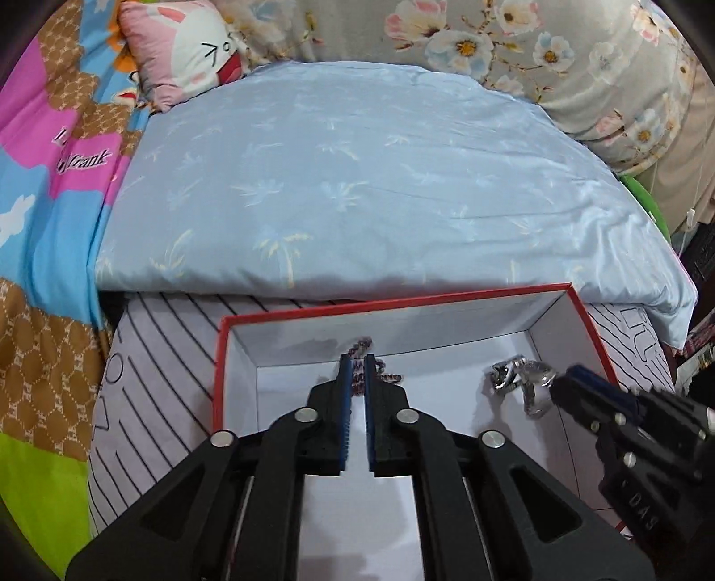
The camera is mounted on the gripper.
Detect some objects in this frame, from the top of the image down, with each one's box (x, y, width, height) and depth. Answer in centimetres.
1. light blue blanket: [96, 62, 601, 285]; 24.4 cm
2. white box with red rim: [213, 284, 405, 297]; 11.7 cm
3. silver metal watch: [488, 355, 69, 63]; 14.5 cm

